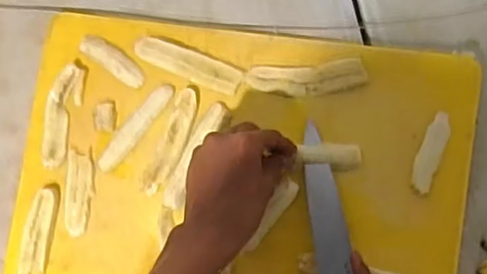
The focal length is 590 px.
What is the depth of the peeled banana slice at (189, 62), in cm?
59.4
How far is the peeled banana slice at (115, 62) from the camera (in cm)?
61.1
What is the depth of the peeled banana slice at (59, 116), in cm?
60.6
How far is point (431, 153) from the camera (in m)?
0.564
